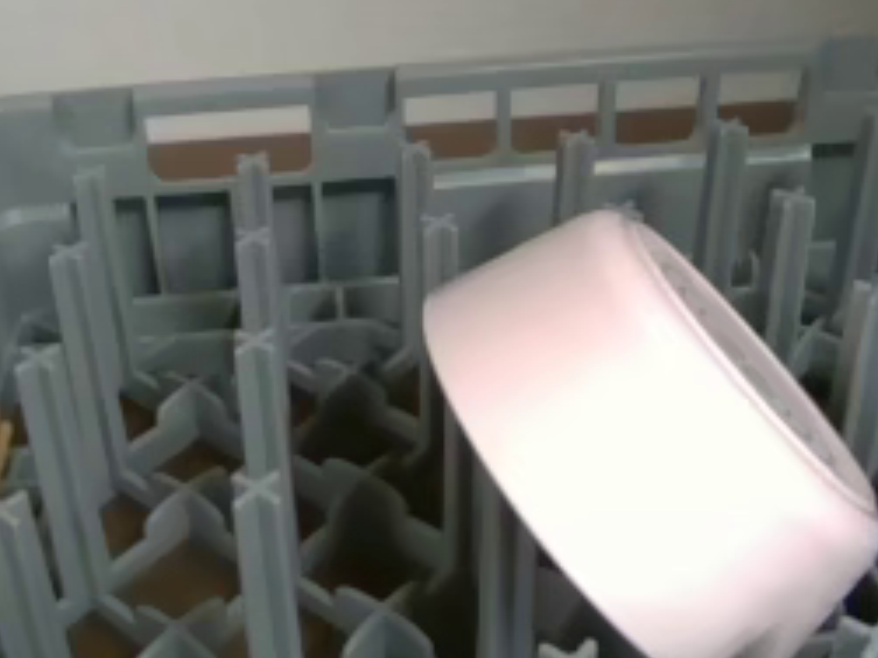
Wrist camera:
**Width across the white bowl at (673, 467), please. Give it in millimeters. Number only.**
99

**Range to the white bowl at (673, 467)? Give it in millimeters. Number only.**
220

